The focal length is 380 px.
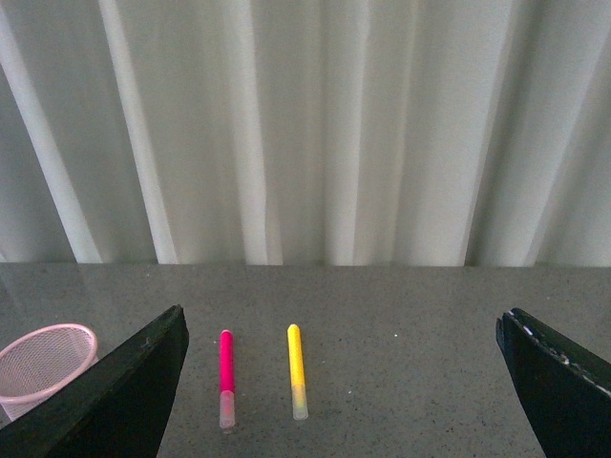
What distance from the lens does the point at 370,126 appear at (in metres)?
0.544

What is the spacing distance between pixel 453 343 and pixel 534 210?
0.276 m

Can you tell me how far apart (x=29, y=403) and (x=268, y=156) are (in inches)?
15.58

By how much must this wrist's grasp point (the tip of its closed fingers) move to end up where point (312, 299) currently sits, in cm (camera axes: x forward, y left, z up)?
(47.6, -0.2, -7.7)

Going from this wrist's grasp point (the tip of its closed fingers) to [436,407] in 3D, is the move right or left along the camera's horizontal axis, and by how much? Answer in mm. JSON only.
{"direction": "right", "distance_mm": 133}

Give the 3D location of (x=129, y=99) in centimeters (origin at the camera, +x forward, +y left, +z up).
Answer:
(51.0, 23.8, 18.1)

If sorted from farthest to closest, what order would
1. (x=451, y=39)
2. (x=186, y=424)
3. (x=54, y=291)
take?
1. (x=54, y=291)
2. (x=451, y=39)
3. (x=186, y=424)

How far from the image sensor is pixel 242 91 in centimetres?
51.5

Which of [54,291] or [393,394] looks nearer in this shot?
[393,394]

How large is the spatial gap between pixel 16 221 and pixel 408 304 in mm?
666

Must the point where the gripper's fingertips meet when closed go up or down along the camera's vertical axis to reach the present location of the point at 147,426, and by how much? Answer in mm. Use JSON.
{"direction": "down", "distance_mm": 19}

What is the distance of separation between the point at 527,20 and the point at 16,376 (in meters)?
0.716

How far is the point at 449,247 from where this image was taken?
0.644 meters

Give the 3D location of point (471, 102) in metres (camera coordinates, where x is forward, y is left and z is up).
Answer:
(0.520, -0.227, 0.181)

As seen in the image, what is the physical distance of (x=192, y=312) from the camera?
1.808 ft

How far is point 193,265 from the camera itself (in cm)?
66.0

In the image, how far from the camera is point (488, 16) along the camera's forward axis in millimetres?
462

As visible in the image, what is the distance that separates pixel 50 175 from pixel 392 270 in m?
0.560

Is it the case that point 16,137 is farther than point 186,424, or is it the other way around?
point 16,137

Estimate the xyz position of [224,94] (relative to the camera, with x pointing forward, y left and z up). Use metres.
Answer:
(0.556, 0.119, 0.204)

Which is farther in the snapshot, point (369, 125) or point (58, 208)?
point (58, 208)

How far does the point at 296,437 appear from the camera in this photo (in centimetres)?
37.8

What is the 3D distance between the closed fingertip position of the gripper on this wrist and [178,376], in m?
0.042

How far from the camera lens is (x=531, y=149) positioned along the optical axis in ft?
1.864

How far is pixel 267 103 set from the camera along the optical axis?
524 mm

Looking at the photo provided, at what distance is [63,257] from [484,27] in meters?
0.772

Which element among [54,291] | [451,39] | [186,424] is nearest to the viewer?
[186,424]
